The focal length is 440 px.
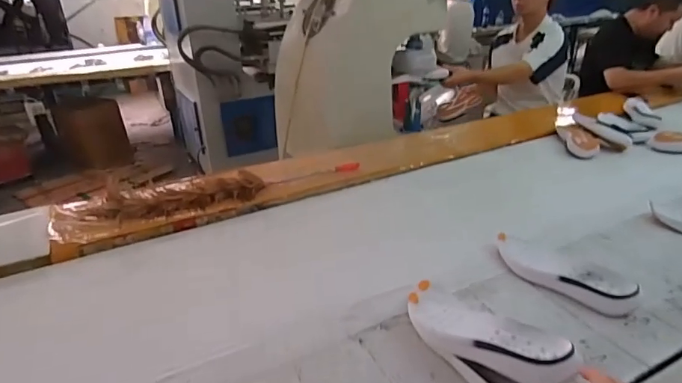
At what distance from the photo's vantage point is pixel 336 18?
147.1cm

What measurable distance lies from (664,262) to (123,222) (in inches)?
47.66

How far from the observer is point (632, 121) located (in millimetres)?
1512

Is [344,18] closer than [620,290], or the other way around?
[620,290]

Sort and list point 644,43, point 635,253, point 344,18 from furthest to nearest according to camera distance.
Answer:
point 644,43 → point 344,18 → point 635,253

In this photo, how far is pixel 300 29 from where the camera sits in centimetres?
162.2

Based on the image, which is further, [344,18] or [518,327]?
[344,18]

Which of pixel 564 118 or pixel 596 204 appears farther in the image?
pixel 564 118

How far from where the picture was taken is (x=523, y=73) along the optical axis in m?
1.654

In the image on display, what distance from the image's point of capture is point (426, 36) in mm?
1600

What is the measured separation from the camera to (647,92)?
169.1 centimetres

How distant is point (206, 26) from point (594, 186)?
2.005 metres

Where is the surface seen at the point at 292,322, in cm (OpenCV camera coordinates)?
(-9.0, 24.0, 81.2)

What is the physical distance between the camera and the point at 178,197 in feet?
3.788

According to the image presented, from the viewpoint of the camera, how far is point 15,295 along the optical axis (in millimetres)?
915

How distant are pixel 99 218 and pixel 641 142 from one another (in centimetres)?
155.2

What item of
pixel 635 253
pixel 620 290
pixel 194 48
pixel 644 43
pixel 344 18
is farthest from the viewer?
pixel 194 48

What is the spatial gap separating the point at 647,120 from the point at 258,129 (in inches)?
75.37

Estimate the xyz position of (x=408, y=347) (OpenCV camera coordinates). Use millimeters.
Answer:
(115, 265, 754)

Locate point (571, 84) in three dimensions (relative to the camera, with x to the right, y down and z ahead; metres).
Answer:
(0.934, -0.431, 1.794)

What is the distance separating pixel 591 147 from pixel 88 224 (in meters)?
1.410

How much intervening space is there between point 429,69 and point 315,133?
487mm

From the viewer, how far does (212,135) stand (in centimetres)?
261.1
